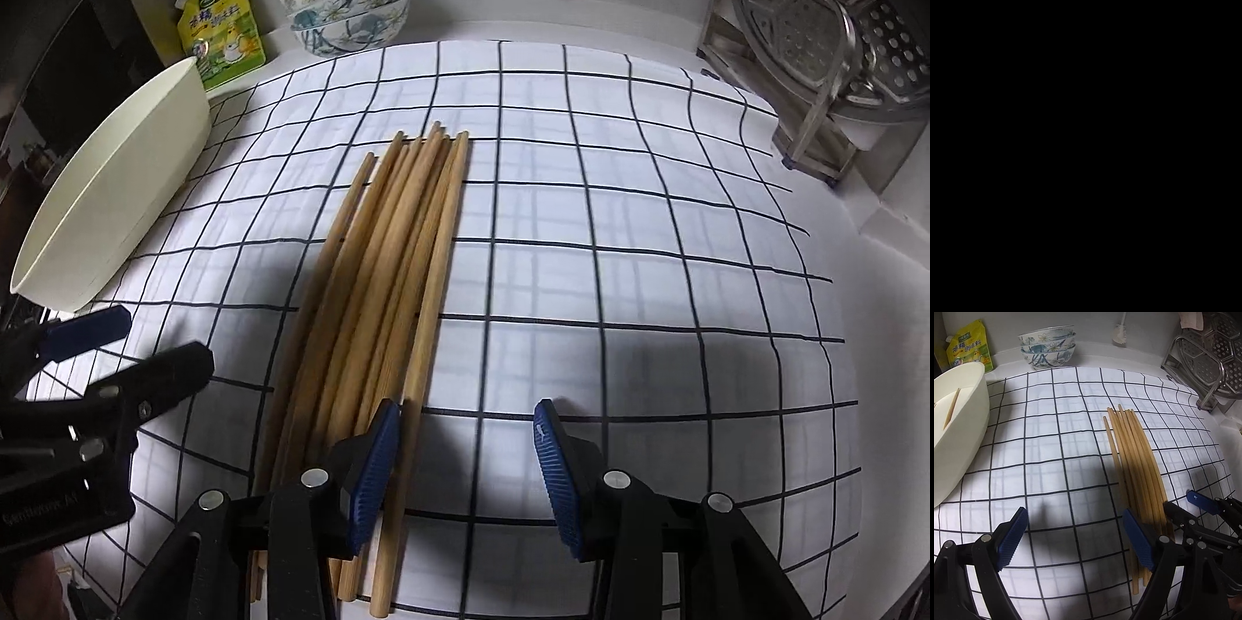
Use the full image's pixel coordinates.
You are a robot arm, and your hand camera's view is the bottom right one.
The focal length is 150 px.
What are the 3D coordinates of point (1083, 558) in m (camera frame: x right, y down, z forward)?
(-0.003, 0.094, 0.127)

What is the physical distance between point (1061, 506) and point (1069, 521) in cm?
1.8

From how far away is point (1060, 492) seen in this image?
6.09 inches

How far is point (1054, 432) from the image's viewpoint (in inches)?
7.41

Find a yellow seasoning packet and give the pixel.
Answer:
(969, 345)

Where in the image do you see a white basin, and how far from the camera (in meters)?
(964,431), 0.108 meters

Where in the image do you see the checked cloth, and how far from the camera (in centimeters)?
(1052, 431), 18.9 centimeters

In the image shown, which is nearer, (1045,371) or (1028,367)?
(1045,371)

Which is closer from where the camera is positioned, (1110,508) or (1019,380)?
(1110,508)

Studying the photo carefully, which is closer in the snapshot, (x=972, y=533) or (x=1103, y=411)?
(x=972, y=533)

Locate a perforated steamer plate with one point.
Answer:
[1235, 371]

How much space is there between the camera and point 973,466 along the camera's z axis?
0.491 feet

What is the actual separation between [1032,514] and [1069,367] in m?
0.264

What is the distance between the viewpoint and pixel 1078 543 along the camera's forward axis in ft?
0.437

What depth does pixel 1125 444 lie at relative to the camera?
0.631 ft

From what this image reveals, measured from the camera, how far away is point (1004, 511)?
0.442ft

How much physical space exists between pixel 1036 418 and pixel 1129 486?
15.7cm

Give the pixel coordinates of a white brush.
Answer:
(1121, 336)

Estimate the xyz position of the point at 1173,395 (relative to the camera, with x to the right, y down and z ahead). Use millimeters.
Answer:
(210, -168, 275)

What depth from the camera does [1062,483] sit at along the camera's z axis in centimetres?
16.0

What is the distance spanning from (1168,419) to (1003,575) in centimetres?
35.1

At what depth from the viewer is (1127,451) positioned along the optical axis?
0.617 ft
